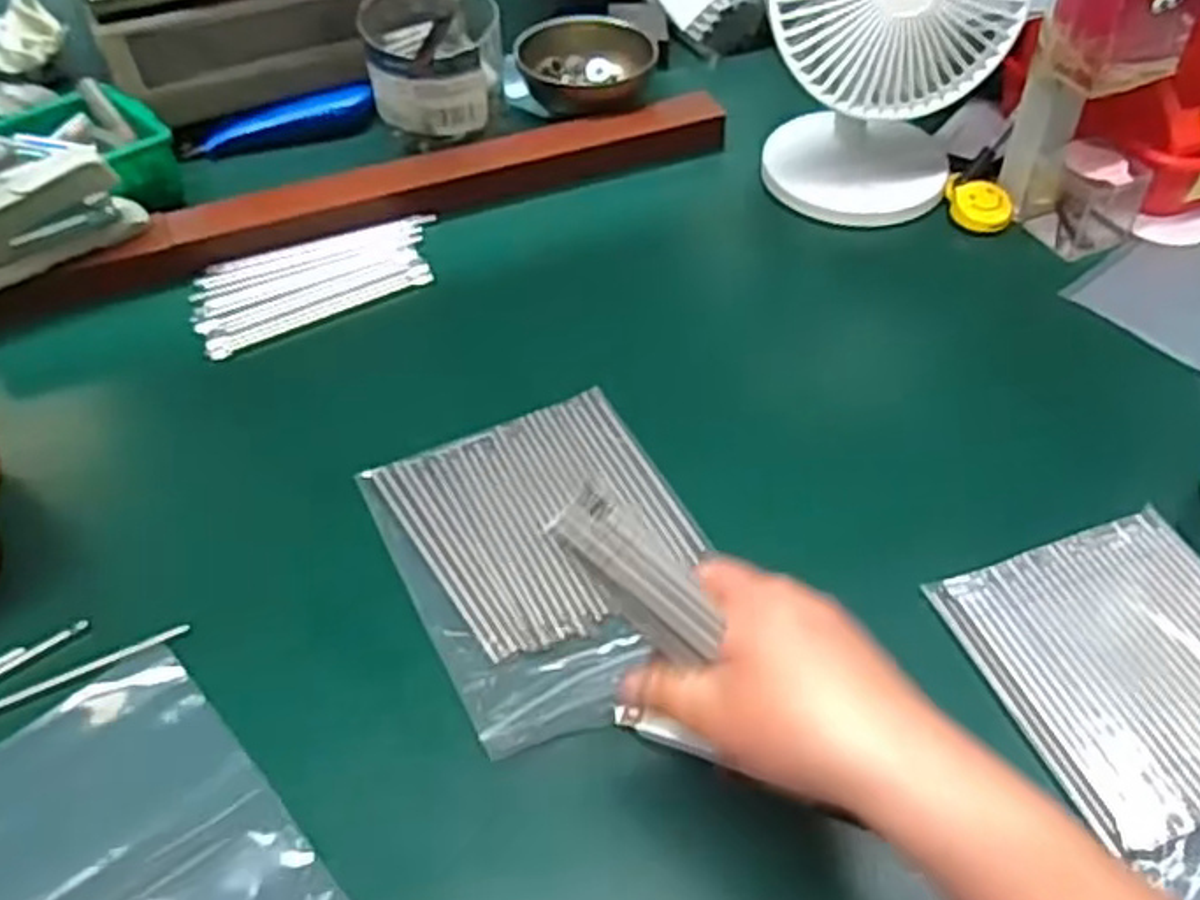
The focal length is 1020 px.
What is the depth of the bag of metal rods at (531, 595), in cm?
52.7
